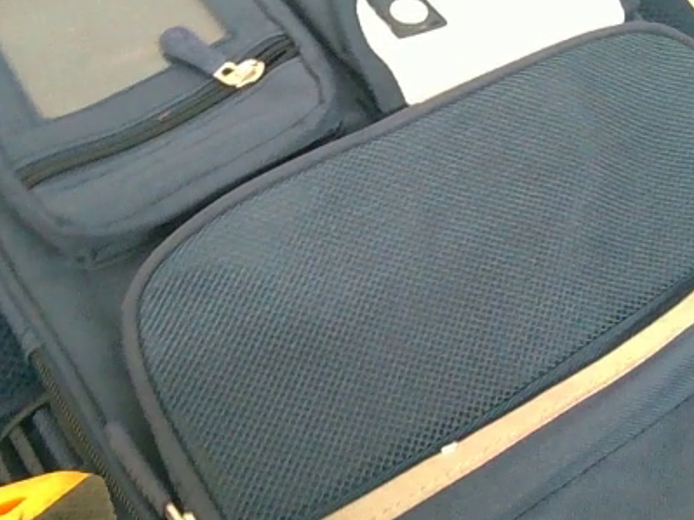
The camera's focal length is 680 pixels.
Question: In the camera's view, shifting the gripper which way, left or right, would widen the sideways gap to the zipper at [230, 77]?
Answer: right

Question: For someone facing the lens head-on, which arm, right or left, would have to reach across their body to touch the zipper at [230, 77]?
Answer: left

